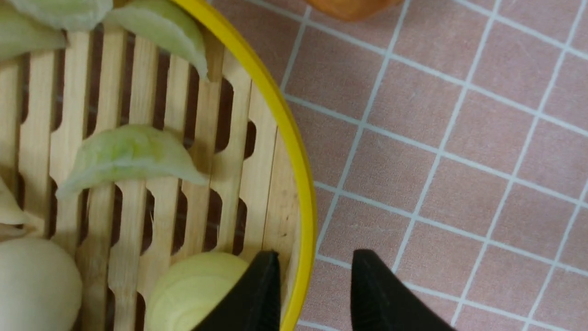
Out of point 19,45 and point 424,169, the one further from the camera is point 424,169.
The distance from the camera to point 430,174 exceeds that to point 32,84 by 5.7 centimetres.
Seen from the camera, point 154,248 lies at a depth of 19.9 centimetres.
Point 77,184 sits 17.8 centimetres from the camera.
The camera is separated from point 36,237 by 19.1 centimetres.
